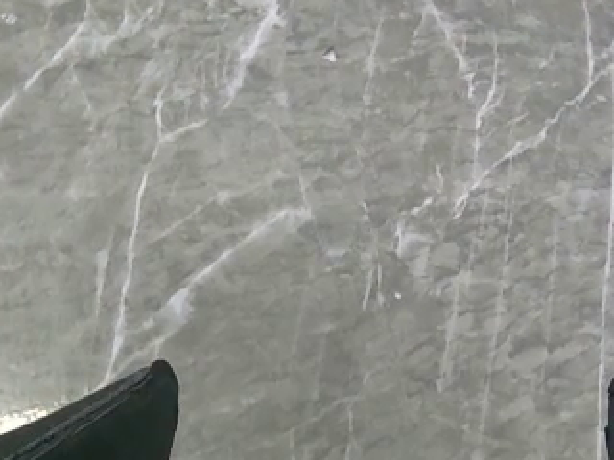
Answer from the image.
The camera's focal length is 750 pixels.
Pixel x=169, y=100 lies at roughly 44.1 cm from the camera.
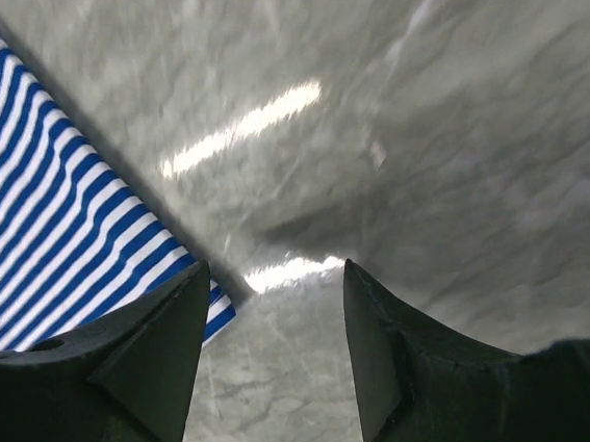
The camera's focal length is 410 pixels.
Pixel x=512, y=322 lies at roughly 14.1 cm from the camera.
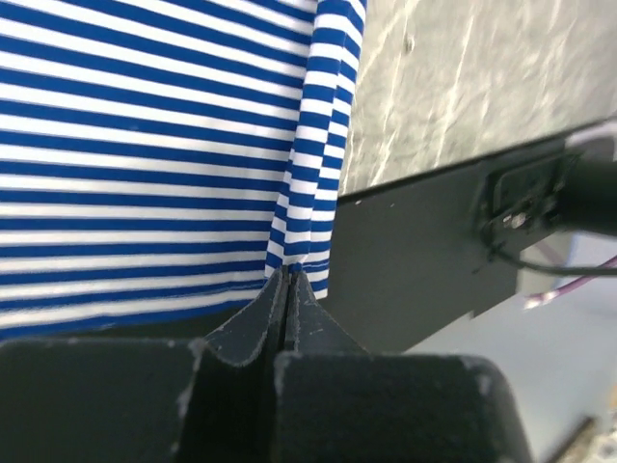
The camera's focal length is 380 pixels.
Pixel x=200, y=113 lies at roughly 15.2 cm from the camera.
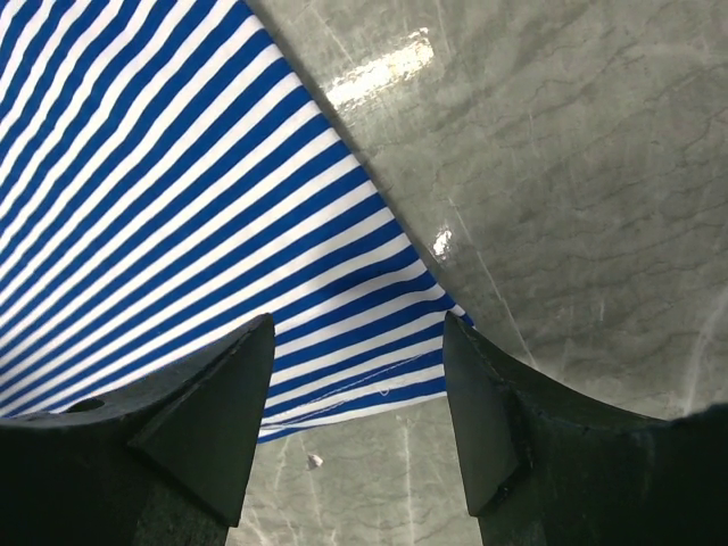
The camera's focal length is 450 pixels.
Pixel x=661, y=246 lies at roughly 11.6 cm from the camera.
